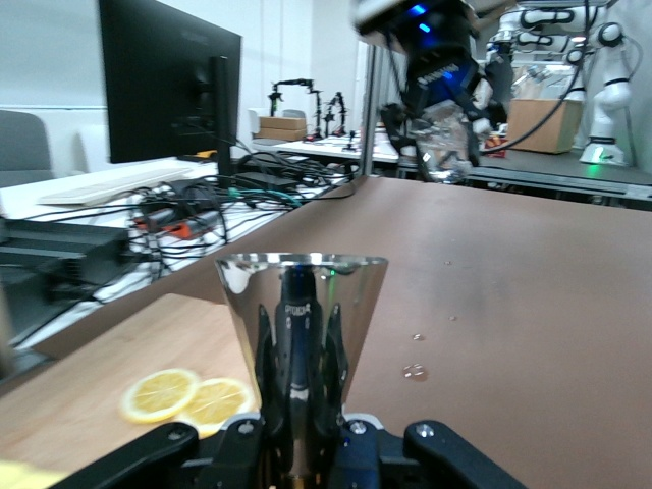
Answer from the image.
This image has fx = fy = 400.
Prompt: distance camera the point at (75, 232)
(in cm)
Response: 55.5 cm

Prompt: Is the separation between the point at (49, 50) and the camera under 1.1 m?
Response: nope

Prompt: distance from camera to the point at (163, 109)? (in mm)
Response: 861 mm

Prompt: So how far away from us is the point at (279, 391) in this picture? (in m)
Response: 0.100 m

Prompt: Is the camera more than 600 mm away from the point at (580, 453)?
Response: nope

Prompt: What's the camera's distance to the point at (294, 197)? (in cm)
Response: 103.2 cm

